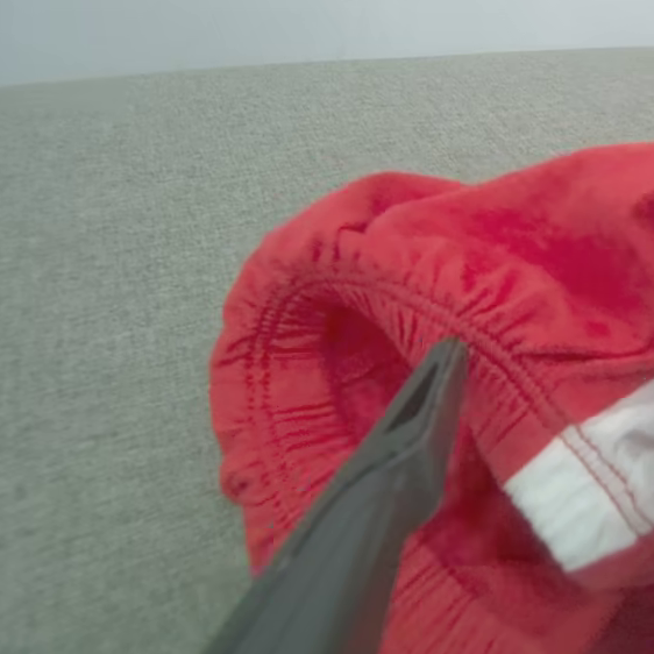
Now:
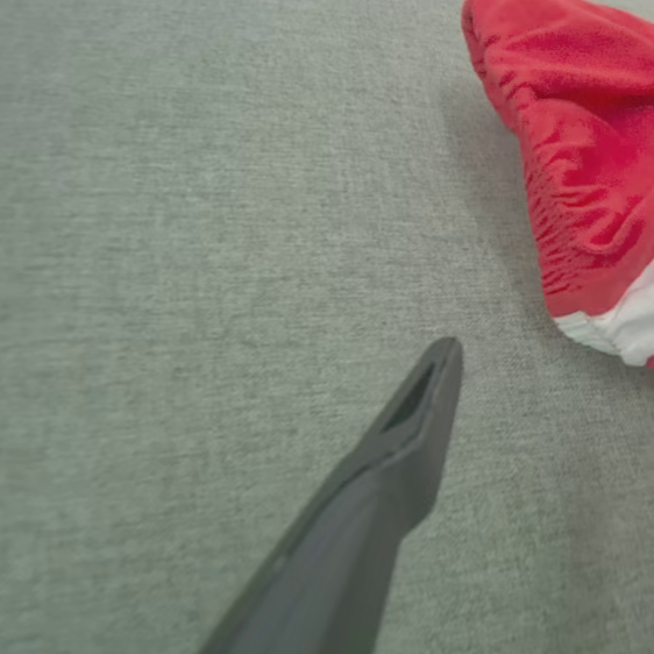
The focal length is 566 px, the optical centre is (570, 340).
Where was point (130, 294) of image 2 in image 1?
out of view
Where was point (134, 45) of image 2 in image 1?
out of view
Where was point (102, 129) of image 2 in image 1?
out of view
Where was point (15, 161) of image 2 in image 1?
out of view
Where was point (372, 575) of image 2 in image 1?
on the gripper
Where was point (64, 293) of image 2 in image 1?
out of view
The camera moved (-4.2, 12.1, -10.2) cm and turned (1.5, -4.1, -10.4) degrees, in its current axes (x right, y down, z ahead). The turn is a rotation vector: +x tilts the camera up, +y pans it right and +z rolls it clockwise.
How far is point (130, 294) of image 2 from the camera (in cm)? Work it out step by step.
Match in image 1: out of view, so can't triangulate
Depth ~ 12.9 cm
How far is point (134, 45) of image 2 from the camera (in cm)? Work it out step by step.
Match in image 1: out of view, so can't triangulate
Depth ~ 17.7 cm
